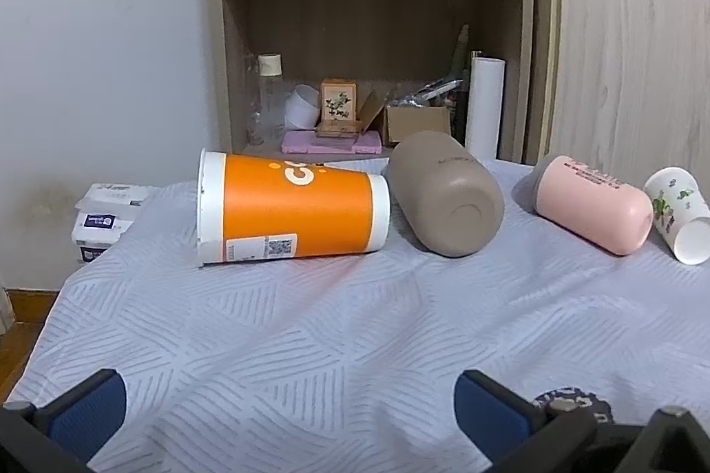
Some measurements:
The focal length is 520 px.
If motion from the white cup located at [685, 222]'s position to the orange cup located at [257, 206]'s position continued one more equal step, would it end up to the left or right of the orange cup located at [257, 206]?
Left
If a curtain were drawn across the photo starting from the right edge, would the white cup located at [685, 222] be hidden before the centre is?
Yes
